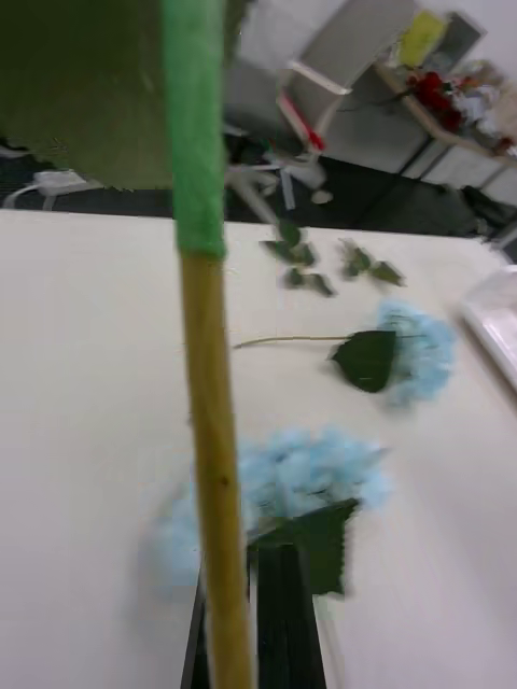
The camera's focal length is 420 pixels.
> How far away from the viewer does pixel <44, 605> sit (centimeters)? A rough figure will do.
Roughly 26 centimeters
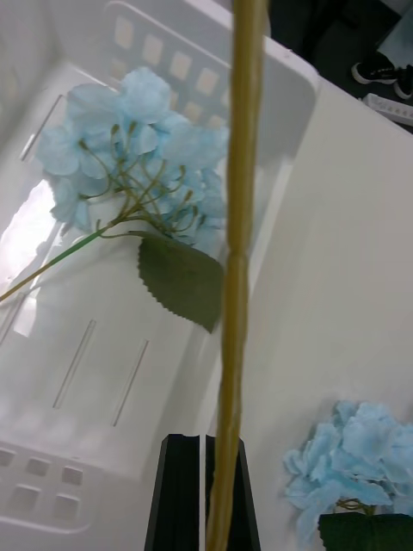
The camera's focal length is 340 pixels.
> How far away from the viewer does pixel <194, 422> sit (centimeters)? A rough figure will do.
Roughly 27 centimeters
